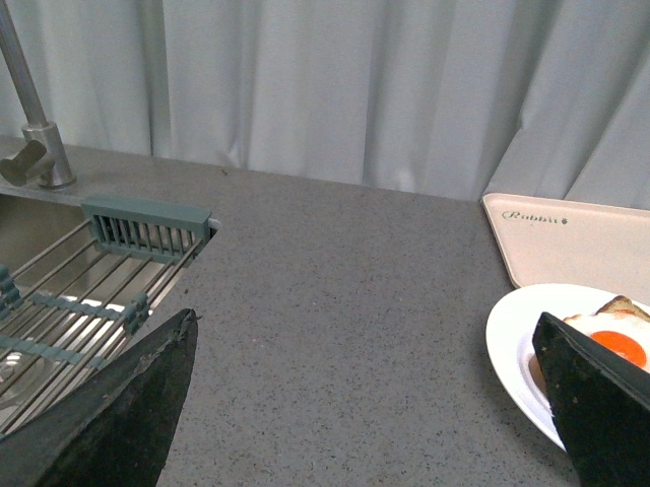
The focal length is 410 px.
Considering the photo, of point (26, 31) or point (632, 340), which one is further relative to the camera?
point (26, 31)

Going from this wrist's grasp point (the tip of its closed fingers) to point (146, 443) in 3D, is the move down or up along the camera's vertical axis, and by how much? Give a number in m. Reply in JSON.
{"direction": "down", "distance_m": 0.019}

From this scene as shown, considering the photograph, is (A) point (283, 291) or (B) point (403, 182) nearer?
(A) point (283, 291)

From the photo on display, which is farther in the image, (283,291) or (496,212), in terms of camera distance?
(496,212)

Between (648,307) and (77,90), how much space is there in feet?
2.97

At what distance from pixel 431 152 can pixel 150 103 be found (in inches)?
19.59

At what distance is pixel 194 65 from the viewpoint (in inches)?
25.46

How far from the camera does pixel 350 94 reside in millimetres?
622

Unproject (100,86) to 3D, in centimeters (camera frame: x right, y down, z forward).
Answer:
(-39.2, -28.4, 70.0)

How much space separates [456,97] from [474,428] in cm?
46.0

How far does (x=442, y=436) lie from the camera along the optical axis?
0.32 metres

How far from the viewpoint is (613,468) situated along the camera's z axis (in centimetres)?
7.4

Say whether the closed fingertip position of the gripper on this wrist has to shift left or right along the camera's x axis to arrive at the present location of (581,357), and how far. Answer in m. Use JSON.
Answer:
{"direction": "right", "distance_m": 0.041}

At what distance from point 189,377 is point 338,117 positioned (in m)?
0.60

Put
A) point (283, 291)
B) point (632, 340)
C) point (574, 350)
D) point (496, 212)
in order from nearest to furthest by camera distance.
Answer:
point (574, 350) → point (632, 340) → point (283, 291) → point (496, 212)

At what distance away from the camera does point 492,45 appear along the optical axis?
54.8 cm

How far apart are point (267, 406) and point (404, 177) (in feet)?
1.54

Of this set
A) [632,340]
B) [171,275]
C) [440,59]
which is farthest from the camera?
[440,59]

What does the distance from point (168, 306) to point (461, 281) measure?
1.122 feet

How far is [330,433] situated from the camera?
0.32 meters

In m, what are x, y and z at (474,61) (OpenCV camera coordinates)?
(0.210, -0.263, 0.563)

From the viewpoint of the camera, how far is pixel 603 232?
0.62 m

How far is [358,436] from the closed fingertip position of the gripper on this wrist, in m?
0.25

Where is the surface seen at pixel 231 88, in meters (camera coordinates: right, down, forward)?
(-0.155, -0.265, 0.666)

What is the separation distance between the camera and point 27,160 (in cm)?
59.6

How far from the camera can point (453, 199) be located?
2.248ft

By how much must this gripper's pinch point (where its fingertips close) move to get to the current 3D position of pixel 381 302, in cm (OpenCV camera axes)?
(5.3, 4.1, 35.1)
